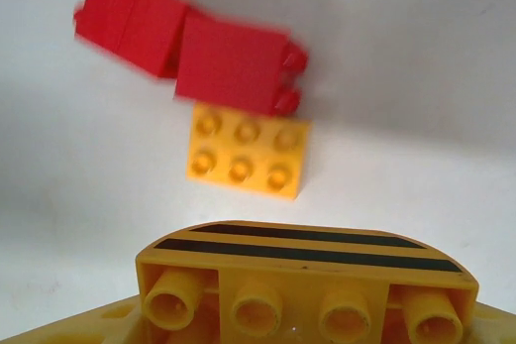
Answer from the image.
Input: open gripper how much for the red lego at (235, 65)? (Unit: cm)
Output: 2.9 centimetres
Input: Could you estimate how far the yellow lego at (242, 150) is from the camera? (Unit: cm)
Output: 15.6 centimetres
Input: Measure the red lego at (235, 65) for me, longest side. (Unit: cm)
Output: 4.3 centimetres
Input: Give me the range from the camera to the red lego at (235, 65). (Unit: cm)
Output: 13.9 centimetres
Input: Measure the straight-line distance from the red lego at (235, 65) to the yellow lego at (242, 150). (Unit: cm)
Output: 3.4 centimetres
